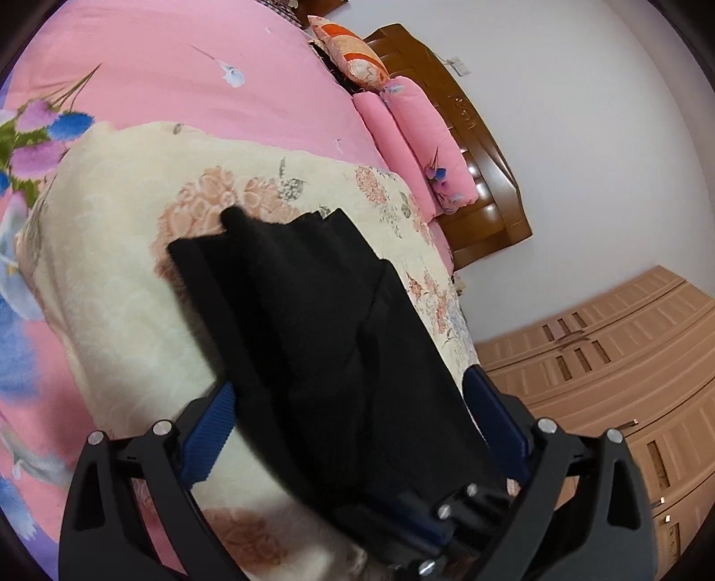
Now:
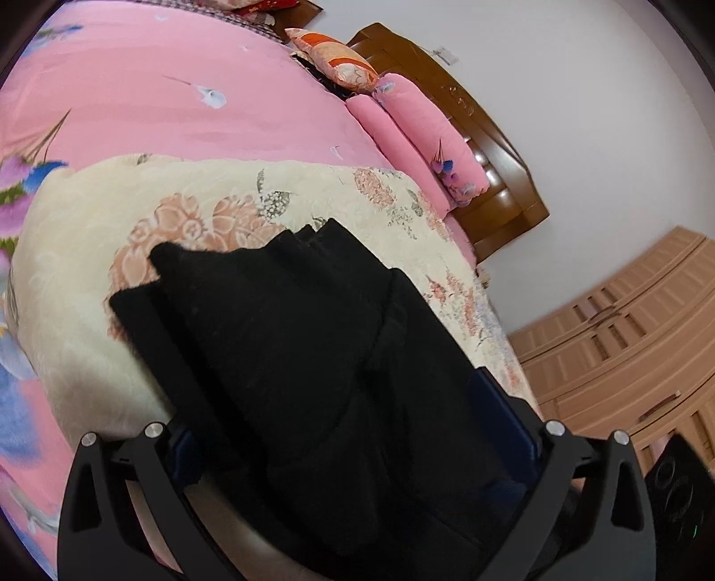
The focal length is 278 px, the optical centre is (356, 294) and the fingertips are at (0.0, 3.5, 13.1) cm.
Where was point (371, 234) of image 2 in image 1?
[365, 228]
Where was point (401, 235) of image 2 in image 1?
[390, 233]
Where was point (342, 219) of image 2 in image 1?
[345, 210]
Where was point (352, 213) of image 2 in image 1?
[352, 207]
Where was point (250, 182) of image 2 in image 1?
[275, 167]
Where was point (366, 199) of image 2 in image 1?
[363, 196]
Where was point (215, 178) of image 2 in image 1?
[248, 159]
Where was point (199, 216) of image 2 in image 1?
[234, 189]
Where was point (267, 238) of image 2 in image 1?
[284, 217]
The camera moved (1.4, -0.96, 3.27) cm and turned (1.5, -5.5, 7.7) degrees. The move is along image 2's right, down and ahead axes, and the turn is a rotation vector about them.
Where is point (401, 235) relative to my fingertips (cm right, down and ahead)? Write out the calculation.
Match in image 1: (390, 233)
Lens distortion: small
Corrected for the turn = (390, 233) rotated by (-1.5, 5.5, -7.7) degrees = (409, 234)
Shift in x = 409 - 401 = 8 px, too small to triangulate
Depth ~ 34.7 cm
Right of the camera ~ 5.9 cm
Down from the camera ~ -7.5 cm
From the fingertips = (right, down, depth) - fingertips = (5.9, -7.5, 34.7) - (0.0, 3.5, 13.1) = (5.9, -11.0, 21.6) cm
Would the fingertips close on that exact spot? no
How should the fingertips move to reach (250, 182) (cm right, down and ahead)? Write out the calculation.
Match in image 1: (275, 167)
Lens distortion: large, but it has little effect on this depth
Corrected for the turn = (275, 167) rotated by (-1.5, 5.5, -7.7) degrees = (289, 189)
Shift in x = 289 - 250 = 39 px
Pixels from centre = 289 - 356 = -67 px
Depth = (focal length * move right - pixels from centre * move ahead) / shift = (278 * 1.4 - (-67) * 3.27) / 39 = (389.2 - (-219.09)) / 39 = 608.29 / 39 = 15.6 cm
Right of the camera ~ -6.7 cm
Down from the camera ~ -7.1 cm
From the fingertips = (right, down, depth) - fingertips = (-6.7, -7.1, 15.6) - (0.0, 3.5, 13.1) = (-6.7, -10.6, 2.5) cm
Would the fingertips close on that exact spot? no
